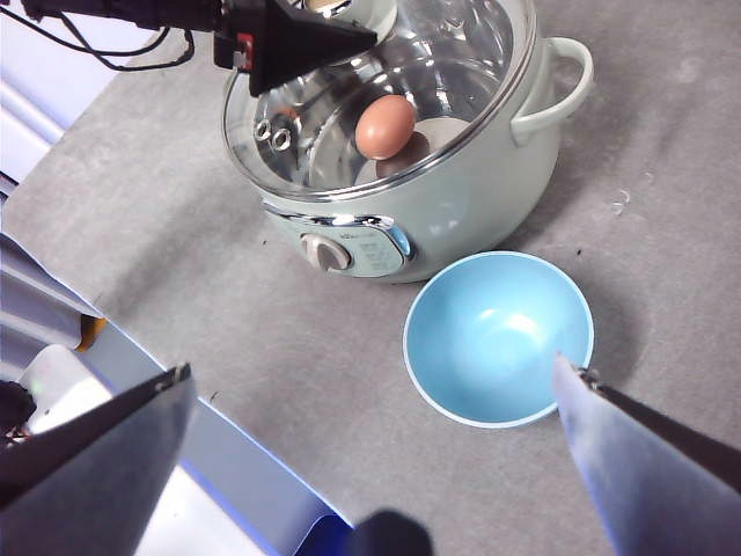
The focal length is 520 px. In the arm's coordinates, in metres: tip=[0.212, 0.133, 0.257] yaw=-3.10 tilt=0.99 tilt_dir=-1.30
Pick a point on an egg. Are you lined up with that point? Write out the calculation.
Egg: pixel (384, 125)
Where the gripper would land if lowered straight down: (506, 524)
Gap right in the picture ≈ -0.046 m
Gap up in the picture ≈ 0.278 m
Picture right, in the arm's axes = (cos(yaw), sin(yaw)) = (cos(-3.10), sin(-3.10)) = (-0.999, -0.042)
Picture up, in the arm's axes = (-sin(yaw), cos(yaw)) = (0.042, -0.999)
Move = gap right × picture right + gap up × picture up = -0.046 × (-0.999, -0.042) + 0.278 × (0.042, -0.999) = (0.058, -0.276) m
Goal = tip + move = (0.212, 0.133) + (0.058, -0.276) = (0.270, -0.143) m
Length of the move = √(0.058² + (-0.276)²) = 0.282 m
Lined up (within 0.02 m)? 0.282 ≥ 0.02, so no
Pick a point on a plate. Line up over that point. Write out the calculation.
Plate: pixel (499, 336)
Where the gripper would land if lowered straight down: (506, 524)
Gap right in the picture ≈ 0.013 m
Gap up in the picture ≈ 0.123 m
Picture right, in the arm's axes = (cos(yaw), sin(yaw)) = (cos(-3.10), sin(-3.10)) = (-0.999, -0.042)
Picture up, in the arm's axes = (-sin(yaw), cos(yaw)) = (0.042, -0.999)
Move = gap right × picture right + gap up × picture up = 0.013 × (-0.999, -0.042) + 0.123 × (0.042, -0.999) = (-0.008, -0.123) m
Goal = tip + move = (0.212, 0.133) + (-0.008, -0.123) = (0.204, 0.010) m
Length of the move = √((-0.008)² + (-0.123)²) = 0.123 m
Lined up before moving (within 0.02 m)? 0.123 ≥ 0.02, so no
